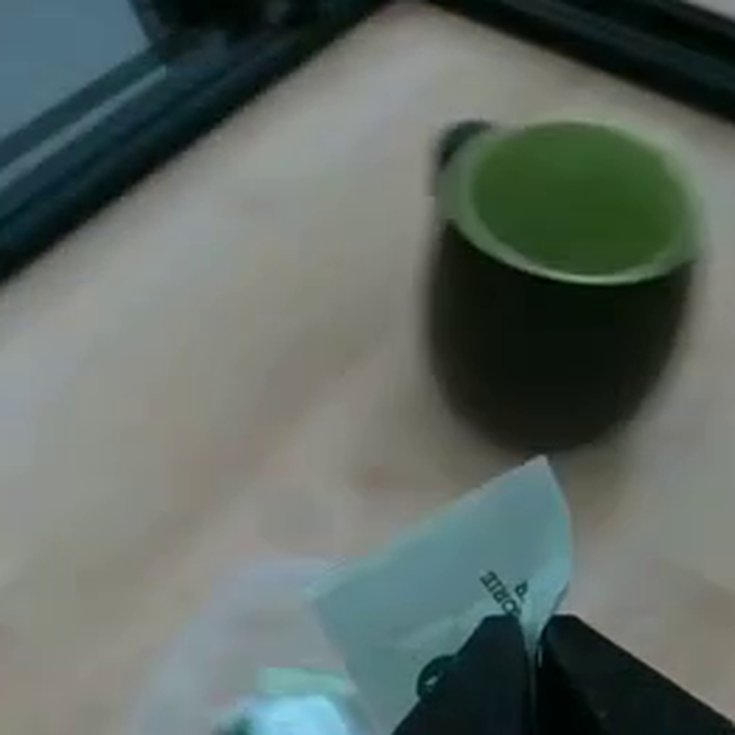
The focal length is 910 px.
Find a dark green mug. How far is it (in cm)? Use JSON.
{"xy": [562, 276], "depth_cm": 28.9}
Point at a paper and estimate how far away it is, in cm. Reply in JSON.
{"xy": [475, 565], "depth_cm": 11.7}
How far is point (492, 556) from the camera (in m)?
0.117
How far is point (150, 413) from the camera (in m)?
0.380
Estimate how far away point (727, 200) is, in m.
0.483
